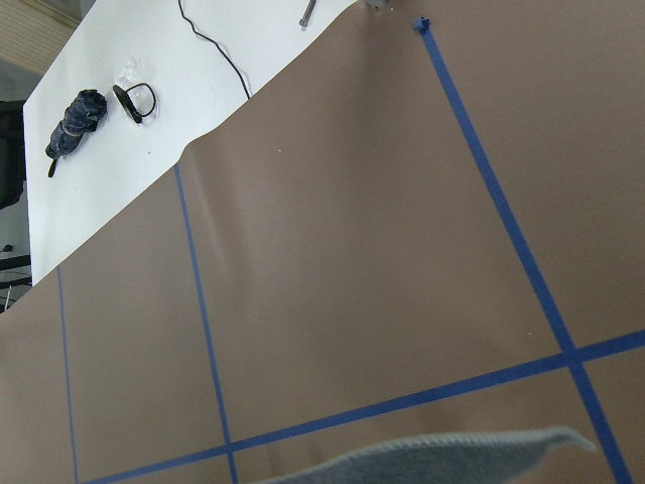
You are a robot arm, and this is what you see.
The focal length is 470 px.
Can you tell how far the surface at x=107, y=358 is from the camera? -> Roughly 75.9 centimeters from the viewpoint.
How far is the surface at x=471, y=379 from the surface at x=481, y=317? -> It's about 5.3 centimeters.
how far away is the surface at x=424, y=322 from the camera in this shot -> Roughly 42.1 centimeters from the viewpoint.
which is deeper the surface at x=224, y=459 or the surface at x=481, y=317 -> The surface at x=224, y=459 is more distant.
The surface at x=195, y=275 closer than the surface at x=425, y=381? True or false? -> False
